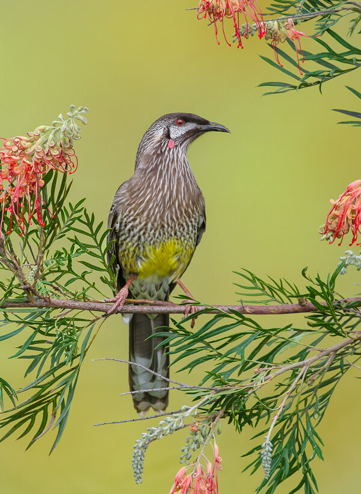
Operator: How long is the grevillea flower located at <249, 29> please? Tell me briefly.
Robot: It's 0.108 m long.
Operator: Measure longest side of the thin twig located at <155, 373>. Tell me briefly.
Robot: It comes to about 0.117 m.
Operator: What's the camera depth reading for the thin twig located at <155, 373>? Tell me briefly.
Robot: The camera is 0.766 m from the thin twig located at <155, 373>.
